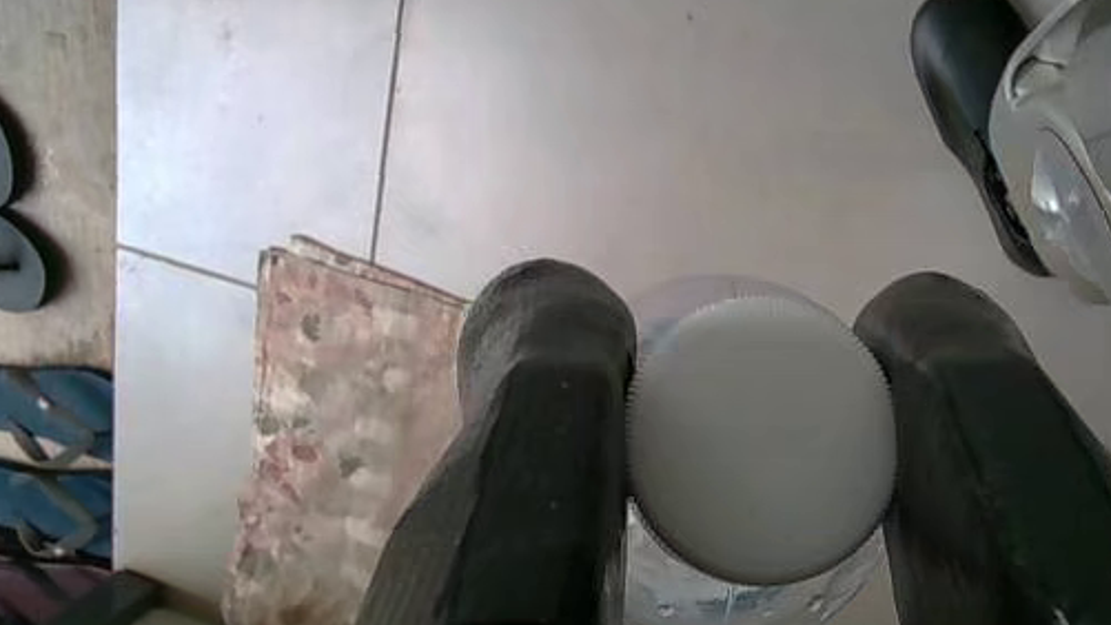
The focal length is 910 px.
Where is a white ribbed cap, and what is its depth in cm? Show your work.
Position in the image: (759, 402)
Edges: (761, 298), (761, 583)
Size in the image = 583 - 298 = 285 px
Real size: about 2.6 cm
Distance from the camera = focal length * real size / size in the image = 910 * 2.6 / 285 = 8.3 cm
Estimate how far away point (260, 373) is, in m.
0.76
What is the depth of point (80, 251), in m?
0.83
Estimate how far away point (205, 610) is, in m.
0.86
